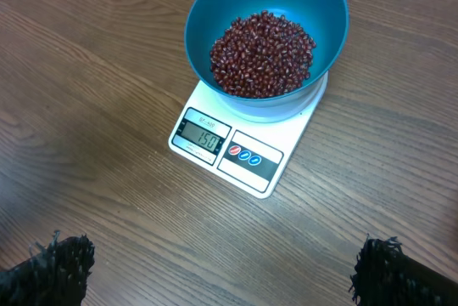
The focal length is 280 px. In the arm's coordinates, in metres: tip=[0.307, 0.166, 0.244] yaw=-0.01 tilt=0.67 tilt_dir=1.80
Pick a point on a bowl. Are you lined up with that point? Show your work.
Bowl: pixel (321, 15)
Where the gripper would land if lowered vertically: (266, 224)
Error right in the image ~ 0.070 m
Error up in the image ~ 0.230 m
Image right, in the arm's axes = (cos(yaw), sin(yaw)) = (cos(-0.01), sin(-0.01)) = (1.000, -0.010)
Image up, in the arm's axes = (-sin(yaw), cos(yaw)) = (0.010, 1.000)
Move = error right * image right + error up * image up = 0.070 * (1.000, -0.010) + 0.230 * (0.010, 1.000) = (0.072, 0.229) m
Target = tip + move = (0.307, 0.166) + (0.072, 0.229) = (0.379, 0.395) m
Length of the move = sqrt(0.072**2 + 0.229**2) = 0.240 m
Lined up (within 0.02 m)? 0.240 >= 0.02, so no
